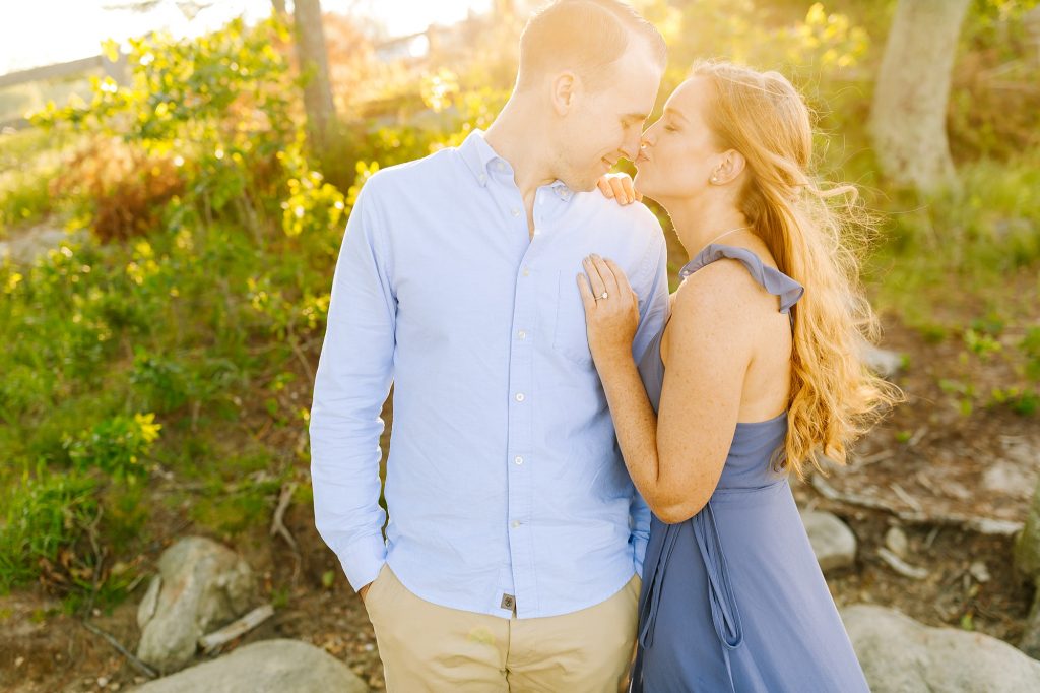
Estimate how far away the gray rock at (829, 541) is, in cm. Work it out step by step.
Edge pixels: (812, 510), (835, 571)
Actual size ≈ 33.4 cm
Size in pixels = √((835 - 812)² + (571 - 510)²) = 65 px
Focal length ≈ 800 px
Depth = focal length × actual size / size in pixels = 800 × 33.4 / 65 = 411.1 cm
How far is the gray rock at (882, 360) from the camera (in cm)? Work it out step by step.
Edge pixels: (862, 350), (902, 363)
Actual size ≈ 31.1 cm
Size in pixels = √((902 - 862)² + (363 - 350)²) = 42 px
Depth = focal length × actual size / size in pixels = 800 × 31.1 / 42 = 592.4 cm
